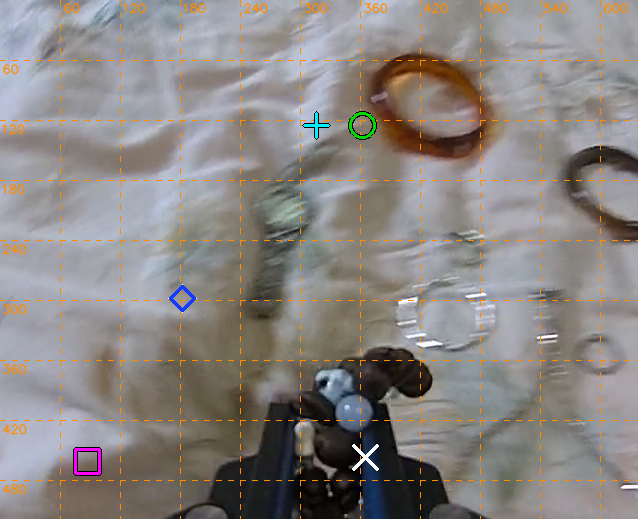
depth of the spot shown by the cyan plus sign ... 26 cm
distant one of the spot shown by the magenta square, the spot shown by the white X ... the spot shown by the magenta square
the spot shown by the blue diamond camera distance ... 18 cm
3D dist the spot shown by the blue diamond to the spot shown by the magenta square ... 7 cm
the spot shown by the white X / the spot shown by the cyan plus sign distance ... 19 cm
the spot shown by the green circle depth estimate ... 27 cm
